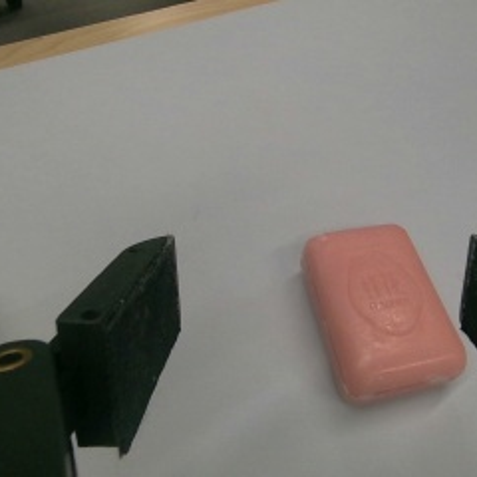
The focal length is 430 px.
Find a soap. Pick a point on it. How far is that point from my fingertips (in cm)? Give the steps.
Where the fingertips would meet: at (313, 267), depth ≈ 11.4 cm
Soap: at (378, 309), depth ≈ 18.2 cm
Forward = object depth - fingertip depth = 18.2 - 11.4 = 6.8 cm
Right of the fingertips ≈ 3.3 cm
Down from the fingertips ≈ 2.2 cm
Distance = √(forward² + right² + down²) = √(6.8² + 3.3² + 2.2²) = 7.9 cm
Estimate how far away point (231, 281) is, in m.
0.219
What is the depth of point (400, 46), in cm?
37.1
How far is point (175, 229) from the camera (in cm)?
23.7
